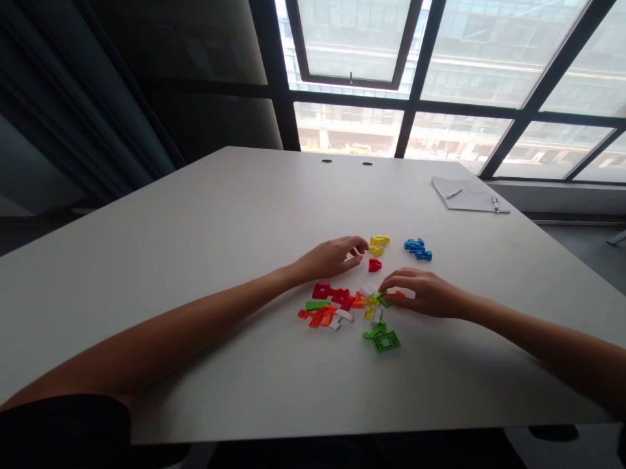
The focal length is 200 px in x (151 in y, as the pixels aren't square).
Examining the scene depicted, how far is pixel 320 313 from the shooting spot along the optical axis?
33.7 cm

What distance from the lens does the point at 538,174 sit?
1.379 meters

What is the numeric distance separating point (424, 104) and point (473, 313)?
5.349 ft

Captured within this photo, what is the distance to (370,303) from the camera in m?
0.338

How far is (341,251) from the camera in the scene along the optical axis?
361mm

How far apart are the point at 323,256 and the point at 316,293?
3.84 inches

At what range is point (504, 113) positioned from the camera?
1140 mm

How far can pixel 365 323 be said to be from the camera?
0.320 metres

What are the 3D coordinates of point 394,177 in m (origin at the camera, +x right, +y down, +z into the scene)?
(0.346, -0.329, 0.816)

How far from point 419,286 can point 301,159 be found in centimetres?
95.2

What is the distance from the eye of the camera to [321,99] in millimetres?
1232

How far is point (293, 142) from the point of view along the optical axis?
156.9 centimetres

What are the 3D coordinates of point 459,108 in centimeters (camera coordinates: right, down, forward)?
(96.1, -112.3, 115.3)

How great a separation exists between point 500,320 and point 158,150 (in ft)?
6.816

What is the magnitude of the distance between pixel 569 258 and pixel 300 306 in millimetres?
617

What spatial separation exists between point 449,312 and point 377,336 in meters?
0.116

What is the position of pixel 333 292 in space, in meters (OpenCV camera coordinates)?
(0.039, 0.138, 0.367)

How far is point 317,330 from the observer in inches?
12.68
